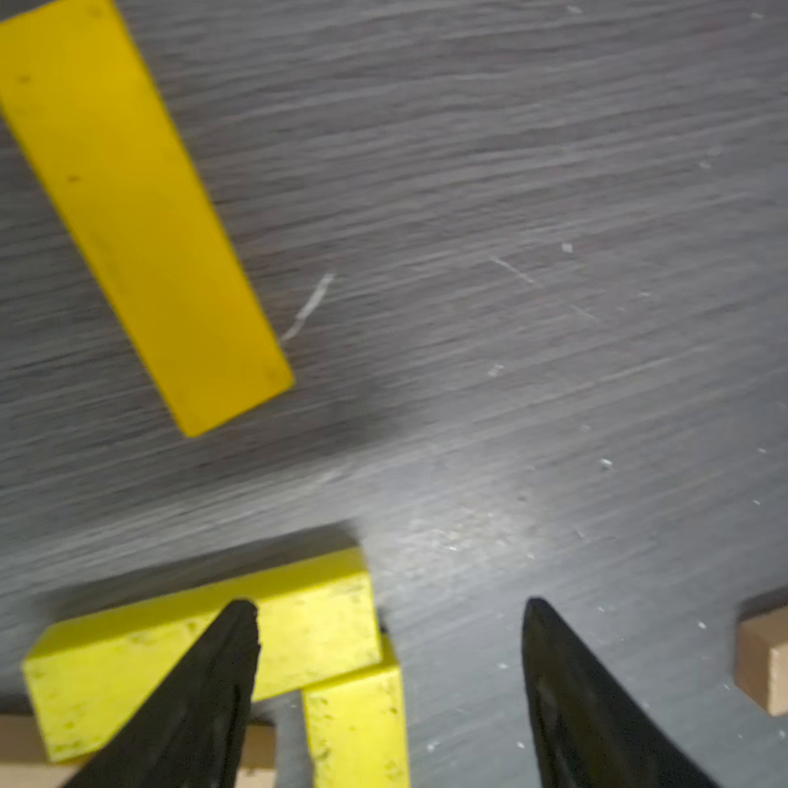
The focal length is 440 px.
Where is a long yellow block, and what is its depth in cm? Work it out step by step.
Location: (356, 712)
Edge pixels: (306, 720), (404, 711)
Apparent size = sqrt((404 - 306)**2 + (720 - 711)**2) = 98 px
Physical size ~ 2.9 cm
Depth = focal length * physical size / apparent size = 440 * 2.9 / 98 = 13.0 cm
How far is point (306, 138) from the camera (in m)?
0.116
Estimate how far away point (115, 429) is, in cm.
11.6
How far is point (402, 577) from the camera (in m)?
0.140
